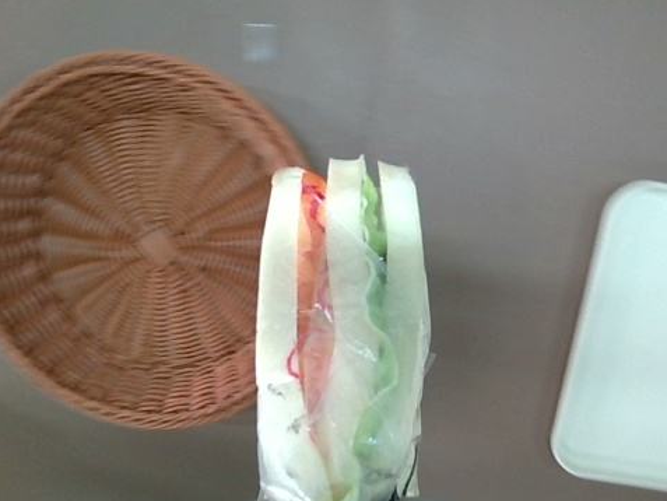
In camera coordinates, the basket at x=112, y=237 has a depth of 47.6 centimetres.
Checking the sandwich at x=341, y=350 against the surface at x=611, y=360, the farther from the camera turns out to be the surface at x=611, y=360.
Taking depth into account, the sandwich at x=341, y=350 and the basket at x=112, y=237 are 39.7 centimetres apart.
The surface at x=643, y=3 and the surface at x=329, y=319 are 42.6 centimetres apart.
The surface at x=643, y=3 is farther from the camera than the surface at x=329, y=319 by 28.0 centimetres.
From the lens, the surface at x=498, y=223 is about 44.8 centimetres away.
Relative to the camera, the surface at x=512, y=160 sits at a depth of 43.9 centimetres.
